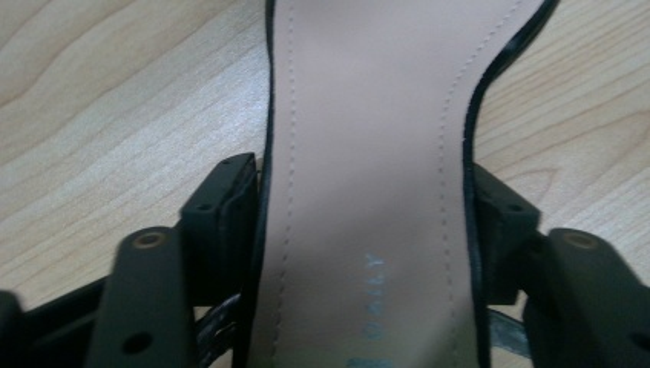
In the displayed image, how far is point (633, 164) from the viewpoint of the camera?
114mm

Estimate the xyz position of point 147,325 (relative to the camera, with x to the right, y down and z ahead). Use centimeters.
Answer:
(-2.7, 2.2, 5.1)

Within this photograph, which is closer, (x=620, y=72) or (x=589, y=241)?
(x=589, y=241)

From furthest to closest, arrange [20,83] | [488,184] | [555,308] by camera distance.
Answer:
[20,83]
[488,184]
[555,308]

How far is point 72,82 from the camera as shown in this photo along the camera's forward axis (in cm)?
10.6

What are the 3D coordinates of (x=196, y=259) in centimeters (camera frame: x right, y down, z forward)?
(-2.9, 1.7, 7.5)

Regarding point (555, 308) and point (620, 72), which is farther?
point (620, 72)

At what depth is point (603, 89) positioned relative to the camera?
112mm

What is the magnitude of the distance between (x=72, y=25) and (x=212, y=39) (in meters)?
0.04

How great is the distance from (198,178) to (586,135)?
132 mm

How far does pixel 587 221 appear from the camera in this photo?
11.4 centimetres

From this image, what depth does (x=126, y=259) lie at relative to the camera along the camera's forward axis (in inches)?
2.51

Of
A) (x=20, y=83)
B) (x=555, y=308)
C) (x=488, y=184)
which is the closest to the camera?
(x=555, y=308)

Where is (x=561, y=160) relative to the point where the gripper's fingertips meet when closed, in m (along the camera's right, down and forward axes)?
(0.071, -0.010, 0.001)

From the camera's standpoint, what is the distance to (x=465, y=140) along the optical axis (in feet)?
0.27

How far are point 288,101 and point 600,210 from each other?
0.11 m

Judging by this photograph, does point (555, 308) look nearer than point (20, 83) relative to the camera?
Yes

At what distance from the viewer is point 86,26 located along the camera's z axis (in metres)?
0.10

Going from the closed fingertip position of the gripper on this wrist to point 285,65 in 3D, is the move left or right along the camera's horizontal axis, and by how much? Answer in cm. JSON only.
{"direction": "left", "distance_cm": 2.0}

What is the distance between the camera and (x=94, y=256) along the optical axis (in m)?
0.11

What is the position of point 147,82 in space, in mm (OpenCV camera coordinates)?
(-57, -33, 107)

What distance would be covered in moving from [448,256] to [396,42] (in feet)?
0.18

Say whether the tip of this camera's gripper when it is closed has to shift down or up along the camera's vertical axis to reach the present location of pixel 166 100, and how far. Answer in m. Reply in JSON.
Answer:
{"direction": "up", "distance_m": 0.029}

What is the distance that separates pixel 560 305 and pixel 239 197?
0.07 m

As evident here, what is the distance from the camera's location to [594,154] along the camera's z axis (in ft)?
0.37

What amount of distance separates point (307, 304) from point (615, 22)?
13.5cm

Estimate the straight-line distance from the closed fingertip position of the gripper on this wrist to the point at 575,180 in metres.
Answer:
0.08
